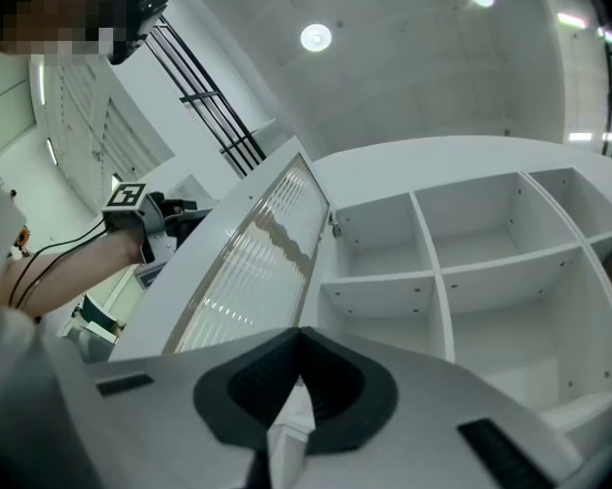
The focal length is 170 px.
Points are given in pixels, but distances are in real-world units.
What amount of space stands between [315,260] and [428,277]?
26.3 cm

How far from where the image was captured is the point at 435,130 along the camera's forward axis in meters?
3.102

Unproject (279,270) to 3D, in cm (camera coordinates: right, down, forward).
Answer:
(-4.9, 4.9, 31.4)

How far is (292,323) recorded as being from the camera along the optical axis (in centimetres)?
31.0

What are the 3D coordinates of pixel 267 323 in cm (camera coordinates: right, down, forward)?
(-6.4, 13.3, 26.2)

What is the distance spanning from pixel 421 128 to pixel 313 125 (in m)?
2.748

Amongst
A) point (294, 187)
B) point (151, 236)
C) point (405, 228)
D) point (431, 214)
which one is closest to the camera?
point (151, 236)

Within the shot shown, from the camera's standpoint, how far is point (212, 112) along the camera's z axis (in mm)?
1618

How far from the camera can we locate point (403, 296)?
373 mm

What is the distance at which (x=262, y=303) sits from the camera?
0.864ft

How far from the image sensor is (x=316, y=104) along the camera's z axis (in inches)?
135.10

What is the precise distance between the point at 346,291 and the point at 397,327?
234mm

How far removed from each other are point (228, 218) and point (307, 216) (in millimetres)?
238

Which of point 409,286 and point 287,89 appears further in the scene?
point 287,89

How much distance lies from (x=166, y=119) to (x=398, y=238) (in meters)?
1.975

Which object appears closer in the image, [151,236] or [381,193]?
[151,236]

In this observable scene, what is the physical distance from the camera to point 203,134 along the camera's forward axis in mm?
1319

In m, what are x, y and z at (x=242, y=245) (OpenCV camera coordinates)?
(-0.100, 0.002, 0.251)

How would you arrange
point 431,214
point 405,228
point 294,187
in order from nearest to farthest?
point 294,187, point 431,214, point 405,228

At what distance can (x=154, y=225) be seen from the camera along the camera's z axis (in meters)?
0.180

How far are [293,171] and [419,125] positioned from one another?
479.1 centimetres

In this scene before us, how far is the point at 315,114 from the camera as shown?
3.633m

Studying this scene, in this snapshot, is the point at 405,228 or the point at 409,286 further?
the point at 405,228
